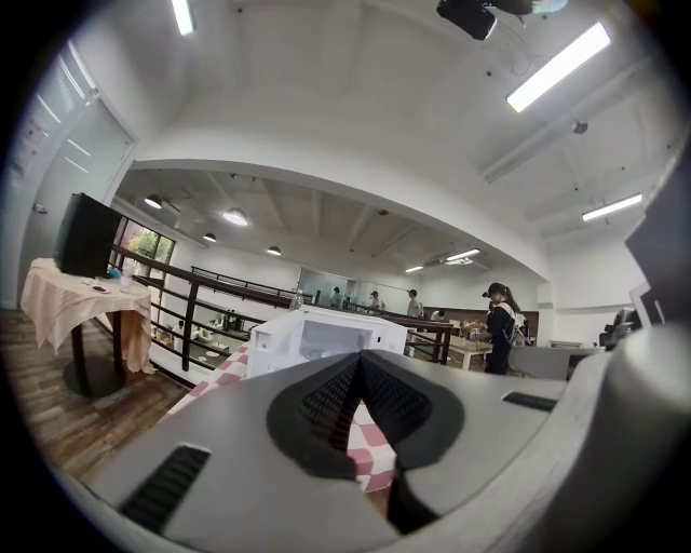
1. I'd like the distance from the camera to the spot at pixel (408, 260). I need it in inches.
186.9 in
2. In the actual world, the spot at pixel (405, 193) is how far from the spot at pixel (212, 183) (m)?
3.913 m
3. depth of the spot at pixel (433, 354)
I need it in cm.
167.7 cm
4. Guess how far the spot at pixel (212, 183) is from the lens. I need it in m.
2.601 m
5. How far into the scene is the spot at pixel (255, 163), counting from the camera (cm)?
127.6 cm
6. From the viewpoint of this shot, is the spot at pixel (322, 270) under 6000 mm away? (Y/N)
Y
